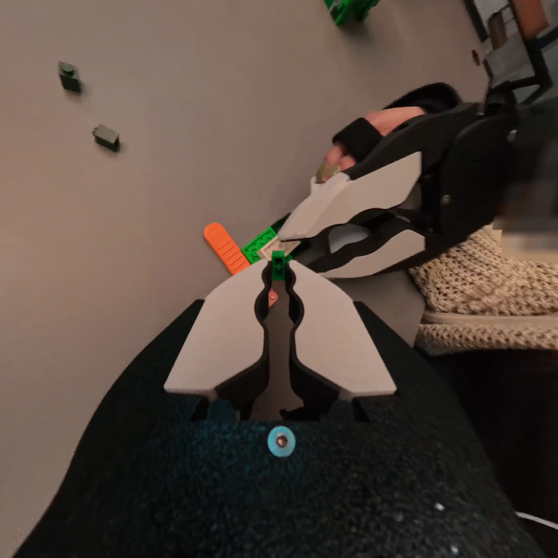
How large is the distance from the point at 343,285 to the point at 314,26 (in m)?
0.276

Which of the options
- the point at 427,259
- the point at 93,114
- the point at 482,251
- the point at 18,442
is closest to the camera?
the point at 18,442

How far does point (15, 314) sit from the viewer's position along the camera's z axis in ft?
0.373

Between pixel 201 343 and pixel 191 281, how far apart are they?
3.55 inches

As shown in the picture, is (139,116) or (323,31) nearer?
(139,116)

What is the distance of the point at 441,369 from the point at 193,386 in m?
0.329

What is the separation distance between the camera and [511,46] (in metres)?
2.381

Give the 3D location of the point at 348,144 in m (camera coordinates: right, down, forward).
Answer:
(0.045, -0.087, 0.151)

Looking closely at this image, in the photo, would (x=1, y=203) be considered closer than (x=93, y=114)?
Yes

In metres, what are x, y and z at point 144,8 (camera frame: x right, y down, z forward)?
(-0.092, -0.185, 0.160)

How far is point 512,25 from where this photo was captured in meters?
2.188

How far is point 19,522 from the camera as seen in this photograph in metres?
0.107

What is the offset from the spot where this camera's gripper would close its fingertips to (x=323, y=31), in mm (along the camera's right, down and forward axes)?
(49, -261, 111)

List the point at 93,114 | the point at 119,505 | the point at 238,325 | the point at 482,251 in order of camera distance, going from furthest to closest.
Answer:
the point at 482,251 > the point at 93,114 > the point at 238,325 > the point at 119,505

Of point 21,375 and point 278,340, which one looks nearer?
point 21,375

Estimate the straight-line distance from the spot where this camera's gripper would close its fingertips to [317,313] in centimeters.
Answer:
6.1

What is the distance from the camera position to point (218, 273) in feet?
0.550

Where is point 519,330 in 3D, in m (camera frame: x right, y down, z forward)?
(0.237, 0.051, 0.231)

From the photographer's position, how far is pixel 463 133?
0.406ft

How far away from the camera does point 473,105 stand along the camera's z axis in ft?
0.396

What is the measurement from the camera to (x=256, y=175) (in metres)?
0.192

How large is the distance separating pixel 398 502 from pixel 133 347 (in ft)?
0.468

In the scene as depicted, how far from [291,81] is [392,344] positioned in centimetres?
25.7

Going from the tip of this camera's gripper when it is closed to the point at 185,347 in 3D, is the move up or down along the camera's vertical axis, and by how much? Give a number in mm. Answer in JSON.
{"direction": "down", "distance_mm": 31}

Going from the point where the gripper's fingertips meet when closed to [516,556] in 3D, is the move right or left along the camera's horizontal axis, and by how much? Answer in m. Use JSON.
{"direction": "right", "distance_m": 0.039}

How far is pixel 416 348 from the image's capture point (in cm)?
31.9

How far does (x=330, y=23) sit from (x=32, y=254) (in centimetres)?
35.8
